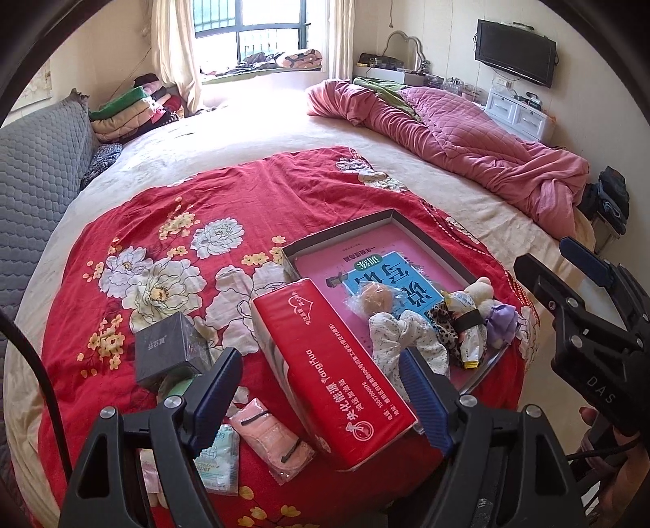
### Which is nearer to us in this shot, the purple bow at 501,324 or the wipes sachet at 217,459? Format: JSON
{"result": "wipes sachet"}

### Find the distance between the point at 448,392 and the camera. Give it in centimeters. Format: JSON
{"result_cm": 7.8}

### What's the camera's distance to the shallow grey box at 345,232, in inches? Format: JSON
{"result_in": 16.0}

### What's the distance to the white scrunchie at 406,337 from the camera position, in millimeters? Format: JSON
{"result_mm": 245}

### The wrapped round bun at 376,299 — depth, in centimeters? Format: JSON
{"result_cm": 29.0}

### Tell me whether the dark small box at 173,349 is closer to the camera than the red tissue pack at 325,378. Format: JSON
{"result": false}

